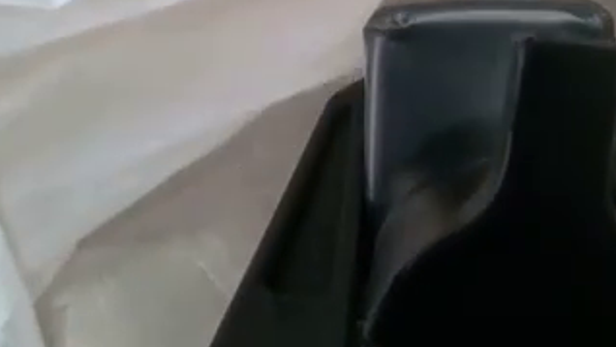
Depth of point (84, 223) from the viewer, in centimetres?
19.1 centimetres.
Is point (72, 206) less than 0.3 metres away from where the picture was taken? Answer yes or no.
yes
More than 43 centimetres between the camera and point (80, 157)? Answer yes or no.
no
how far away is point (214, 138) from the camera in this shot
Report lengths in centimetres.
Estimated at 19.1 centimetres.
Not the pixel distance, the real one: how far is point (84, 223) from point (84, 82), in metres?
That's roughly 0.042 metres.
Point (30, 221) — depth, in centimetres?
Roughly 18.4 centimetres.
